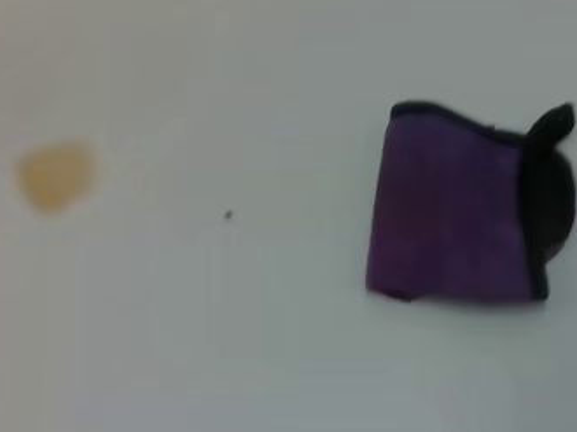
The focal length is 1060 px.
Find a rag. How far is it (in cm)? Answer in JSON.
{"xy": [453, 228], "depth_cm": 56.2}
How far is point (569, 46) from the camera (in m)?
0.656
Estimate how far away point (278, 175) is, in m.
0.608
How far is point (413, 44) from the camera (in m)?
0.658
